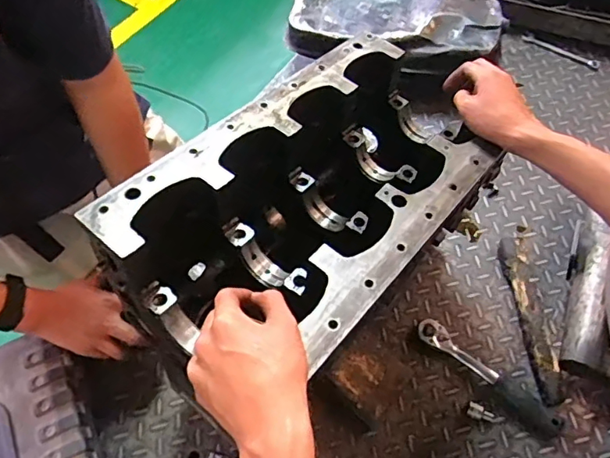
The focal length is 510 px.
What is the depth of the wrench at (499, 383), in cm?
79.2
